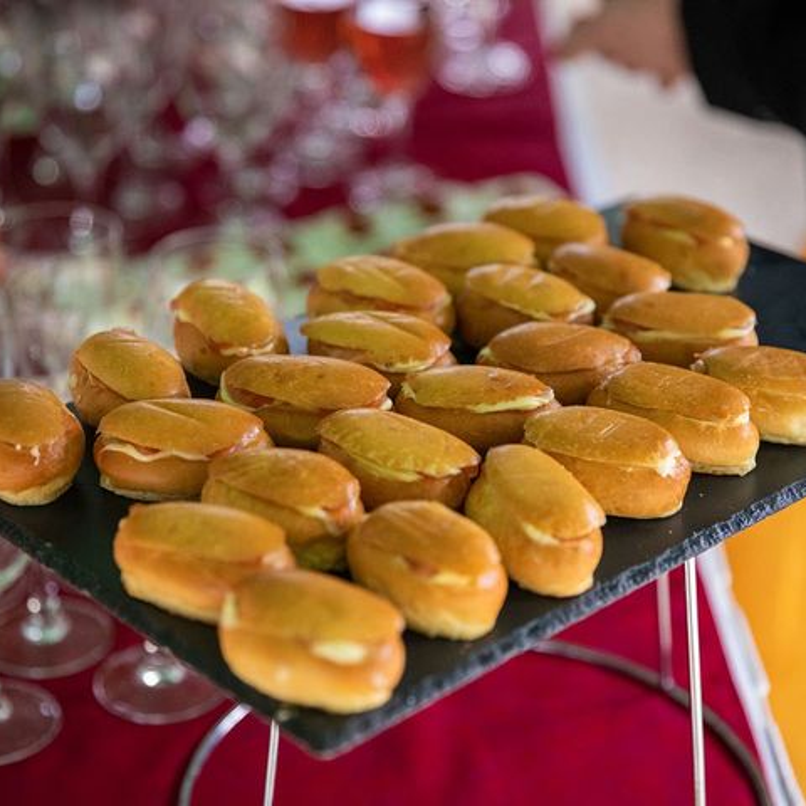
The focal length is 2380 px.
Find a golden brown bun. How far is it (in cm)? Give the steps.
Location: (313, 640)
Edges: (222, 617), (403, 667)
Apparent span = √((403 − 222)² + (667 − 617)²) = 188 px
Actual span ≈ 5.5 cm
Depth = focal length × actual span / apparent span = 2380 × 5.5 / 188 = 69.6 cm
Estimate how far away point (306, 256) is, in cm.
130.0
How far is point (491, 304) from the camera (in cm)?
85.9
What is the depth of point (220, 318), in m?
0.832
